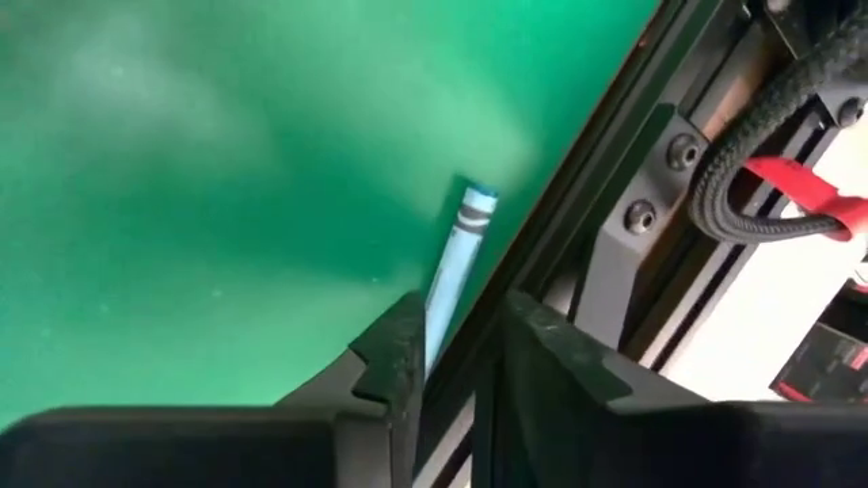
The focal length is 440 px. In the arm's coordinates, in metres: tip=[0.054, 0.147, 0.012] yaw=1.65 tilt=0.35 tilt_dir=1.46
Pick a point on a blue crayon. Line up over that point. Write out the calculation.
Blue crayon: at (480, 198)
Going straight down, the gripper lands at: (449, 285)
Error right in the image ≈ 0.010 m
Error up in the image ≈ 0.023 m
Image right, in the arm's axes = (cos(yaw), sin(yaw)) = (cos(1.65), sin(1.65)) = (-0.079, 0.997)
Image up, in the arm's axes = (-sin(yaw), cos(yaw)) = (-0.997, -0.079)
Move = error right × image right + error up × image up = 0.010 × (-0.079, 0.997) + 0.023 × (-0.997, -0.079) = (-0.024, 0.008) m
Target = tip + move = (0.054, 0.147) + (-0.024, 0.008) = (0.030, 0.155) m
Length of the move = √((-0.024)² + 0.008²) = 0.025 m
Lined up before moving (within 0.02 m)? 0.025 ≥ 0.02, so no
